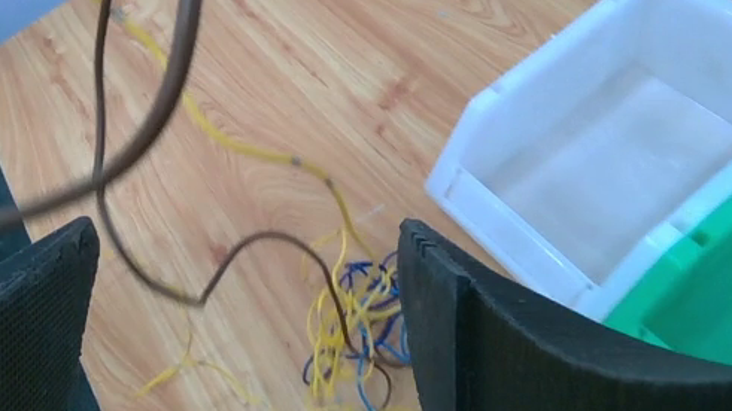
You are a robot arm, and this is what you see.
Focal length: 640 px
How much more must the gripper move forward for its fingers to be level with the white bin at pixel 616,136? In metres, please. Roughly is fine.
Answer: 0.18 metres.
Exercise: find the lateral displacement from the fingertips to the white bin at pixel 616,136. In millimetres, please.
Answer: Right by 219 millimetres.
